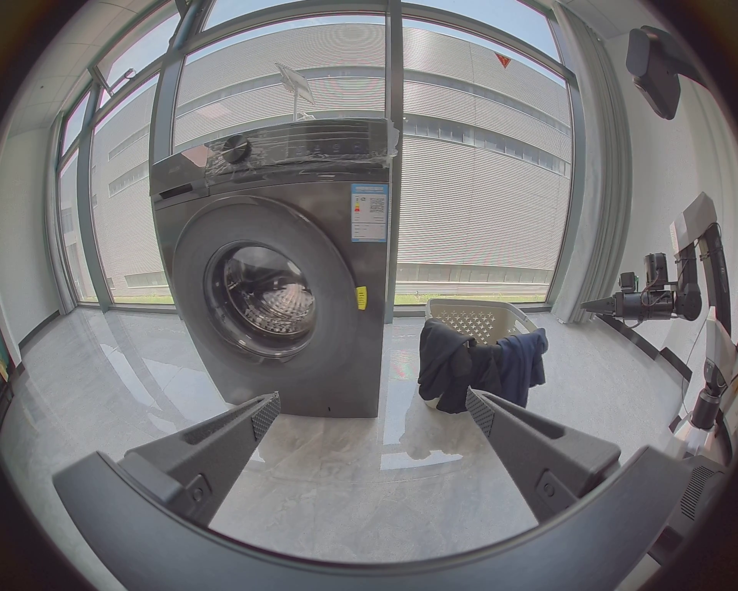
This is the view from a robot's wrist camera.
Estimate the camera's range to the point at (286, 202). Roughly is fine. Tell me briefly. I'd estimate 35 centimetres.
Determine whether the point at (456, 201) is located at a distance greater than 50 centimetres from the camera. Yes
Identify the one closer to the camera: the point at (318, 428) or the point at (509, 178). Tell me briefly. The point at (318, 428) is closer.
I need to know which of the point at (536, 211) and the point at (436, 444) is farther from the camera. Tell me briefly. The point at (536, 211) sits farther back.
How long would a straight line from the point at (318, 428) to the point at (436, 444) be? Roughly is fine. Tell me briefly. It comes to 40 centimetres.
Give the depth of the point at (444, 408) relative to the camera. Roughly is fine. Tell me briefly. The depth is 60 centimetres.
